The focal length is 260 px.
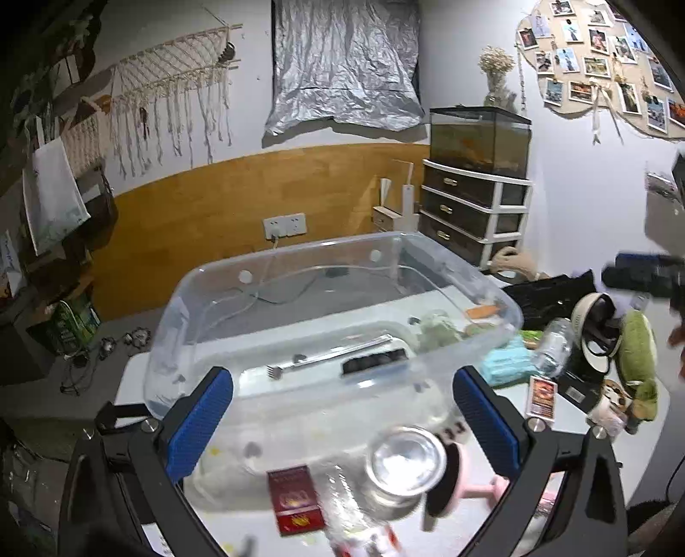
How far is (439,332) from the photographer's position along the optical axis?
437 millimetres

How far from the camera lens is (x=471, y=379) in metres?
0.092

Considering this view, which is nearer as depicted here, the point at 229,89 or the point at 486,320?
the point at 486,320

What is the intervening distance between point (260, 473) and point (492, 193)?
787 millimetres

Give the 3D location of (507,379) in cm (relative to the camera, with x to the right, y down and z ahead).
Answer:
(28.3, 14.6, 36.6)

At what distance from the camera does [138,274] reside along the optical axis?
2.953 feet

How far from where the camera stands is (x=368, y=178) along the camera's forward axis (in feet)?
3.378

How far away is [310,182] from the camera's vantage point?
973 millimetres

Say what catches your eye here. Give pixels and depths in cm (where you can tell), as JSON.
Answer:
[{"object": "cap", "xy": [600, 334]}, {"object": "green plush", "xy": [638, 364]}, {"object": "metal lid", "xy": [407, 459], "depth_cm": 23.3}, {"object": "clear plastic bin", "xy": [492, 295]}, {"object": "black grip", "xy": [372, 357], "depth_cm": 42.4}, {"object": "clear bottle", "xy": [554, 342]}]

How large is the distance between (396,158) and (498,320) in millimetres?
979

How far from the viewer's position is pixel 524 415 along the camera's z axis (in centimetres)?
32.1

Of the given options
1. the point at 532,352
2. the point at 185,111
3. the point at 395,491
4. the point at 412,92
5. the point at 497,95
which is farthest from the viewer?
the point at 412,92

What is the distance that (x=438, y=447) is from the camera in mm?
239

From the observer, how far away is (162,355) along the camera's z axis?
217 millimetres

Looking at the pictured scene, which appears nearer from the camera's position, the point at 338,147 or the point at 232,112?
the point at 232,112

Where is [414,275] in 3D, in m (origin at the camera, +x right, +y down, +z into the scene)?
(0.124, -0.030, 0.432)

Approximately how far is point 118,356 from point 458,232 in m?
1.300

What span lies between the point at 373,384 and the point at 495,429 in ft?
0.396
